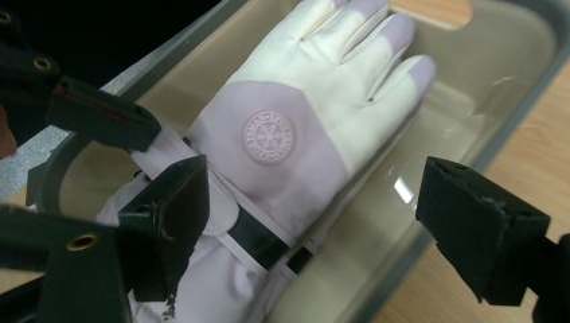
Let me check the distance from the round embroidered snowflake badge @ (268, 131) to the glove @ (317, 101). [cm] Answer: about 3.4 centimetres
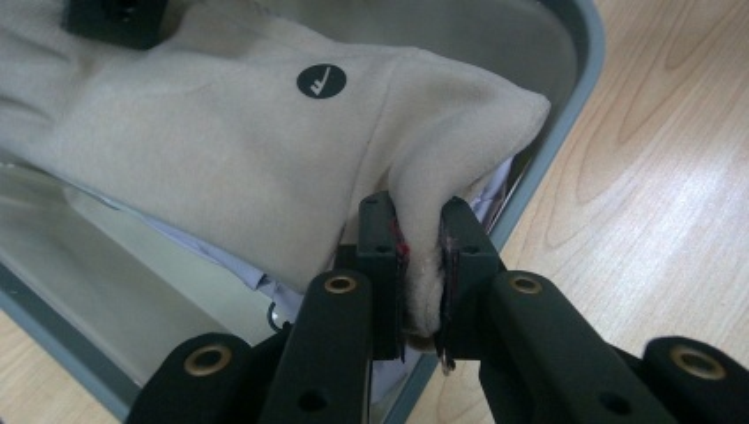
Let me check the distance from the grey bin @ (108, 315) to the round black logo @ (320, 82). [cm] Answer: about 12.3 centimetres
